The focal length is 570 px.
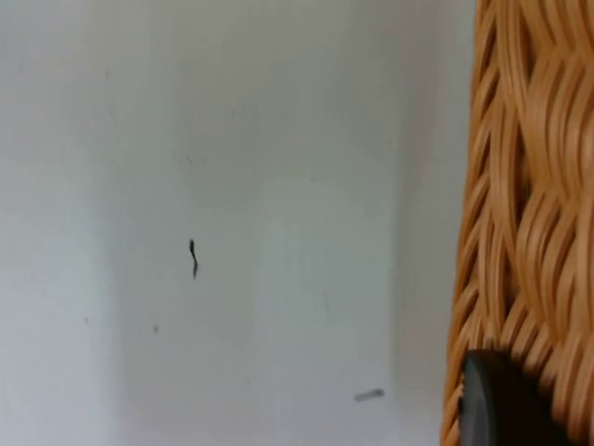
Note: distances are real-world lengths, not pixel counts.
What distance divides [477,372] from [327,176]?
9.2 cm

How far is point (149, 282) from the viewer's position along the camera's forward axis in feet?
0.61

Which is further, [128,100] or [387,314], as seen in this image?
[387,314]

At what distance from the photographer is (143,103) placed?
0.17 metres

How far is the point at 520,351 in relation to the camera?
12.2 centimetres

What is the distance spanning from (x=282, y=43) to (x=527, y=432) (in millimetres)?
127

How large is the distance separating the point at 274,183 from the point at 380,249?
51 millimetres

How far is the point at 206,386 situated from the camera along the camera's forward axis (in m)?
0.20

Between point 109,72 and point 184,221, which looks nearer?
point 109,72

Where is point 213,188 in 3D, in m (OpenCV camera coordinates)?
(-0.029, -0.015, 0.186)

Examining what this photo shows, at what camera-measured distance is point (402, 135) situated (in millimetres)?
200

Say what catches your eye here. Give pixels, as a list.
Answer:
- basket (529, 214)

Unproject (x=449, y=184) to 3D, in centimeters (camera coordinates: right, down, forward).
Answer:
(5.6, -1.8, 21.4)

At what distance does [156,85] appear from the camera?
0.17m

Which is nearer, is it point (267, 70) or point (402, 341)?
point (267, 70)

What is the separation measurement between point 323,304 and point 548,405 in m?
0.11

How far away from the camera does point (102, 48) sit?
0.531 ft

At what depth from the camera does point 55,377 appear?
182 millimetres
